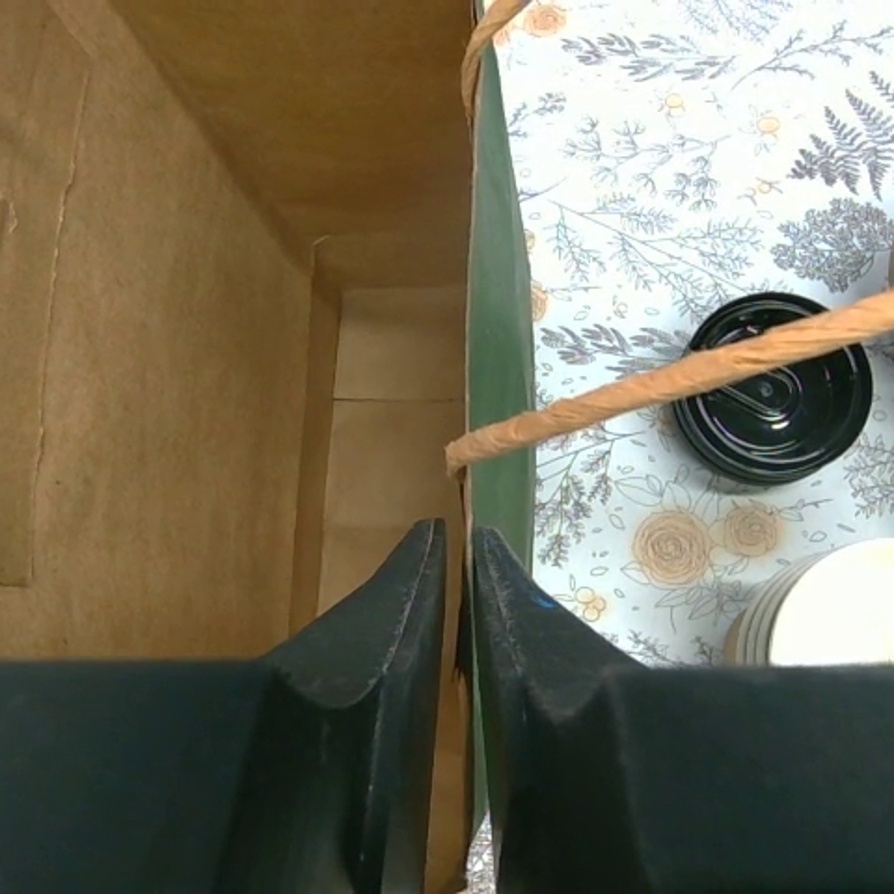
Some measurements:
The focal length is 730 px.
How much reach is still needed along the approach axis to get level with the black lid at (770, 429)?
(A) 3 in
(B) 6 in
(C) 11 in
B

For the black lid at (770, 429), what's the left/right correction for the gripper?
(A) right by 6 in
(B) left by 6 in
A

